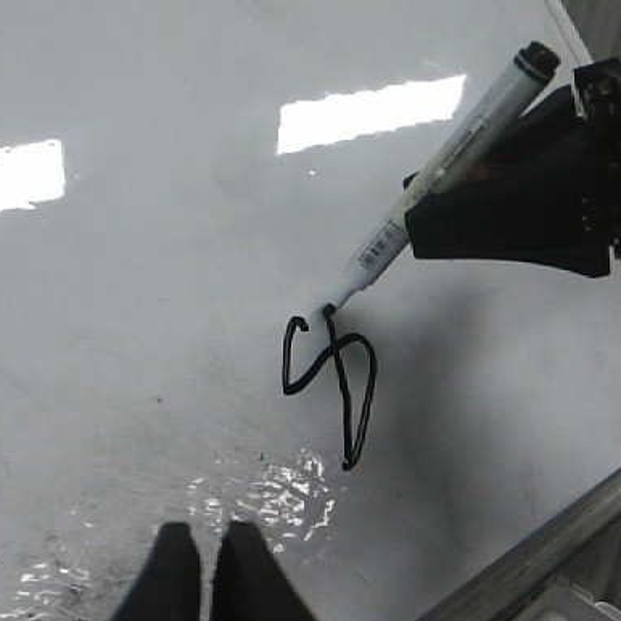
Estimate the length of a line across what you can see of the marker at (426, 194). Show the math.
Real size ≈ 14.0 cm
Edge pixels: (335, 305), (549, 48)
Size in pixels = √((549 − 335)² + (305 − 48)²) = 334 px
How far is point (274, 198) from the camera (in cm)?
36.9
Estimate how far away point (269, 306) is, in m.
0.347
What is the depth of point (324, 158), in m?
0.398
